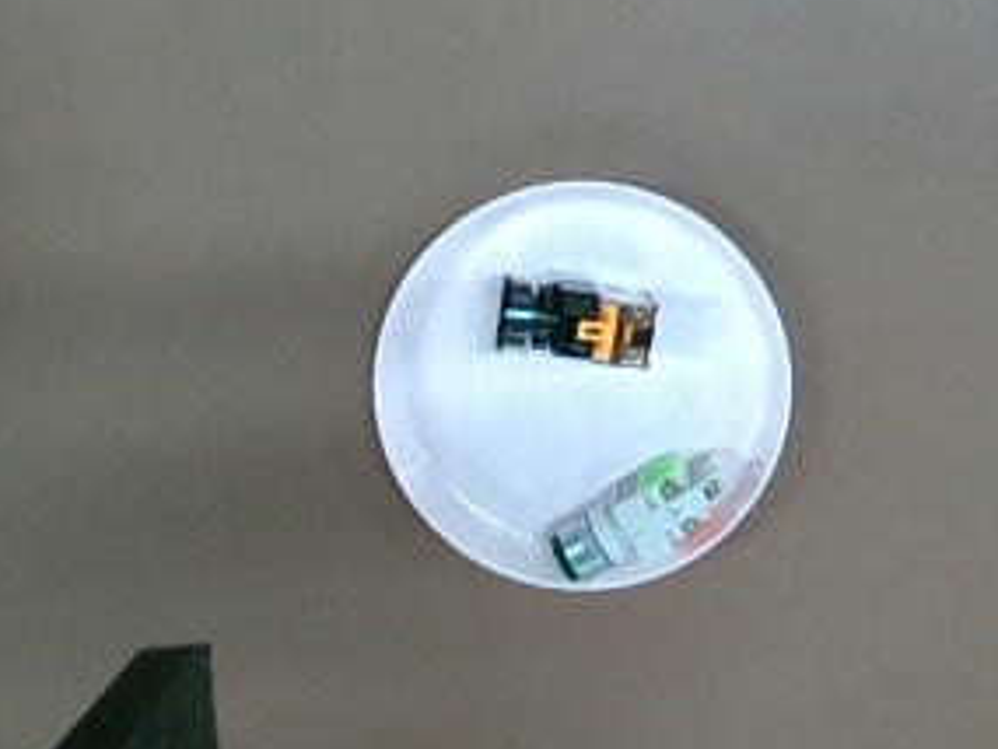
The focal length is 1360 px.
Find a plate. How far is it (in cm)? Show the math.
Pixel: (509, 439)
Endpoints: (376, 386), (789, 386)
Span in pixels = 789 - 376 = 413 px
Real span ≈ 18.4 cm
Depth = focal length · real span / span in pixels = 1360 · 18.4 / 413 = 60.6 cm
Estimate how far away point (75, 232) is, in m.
0.604
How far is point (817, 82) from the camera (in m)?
0.609
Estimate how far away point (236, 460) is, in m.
0.616
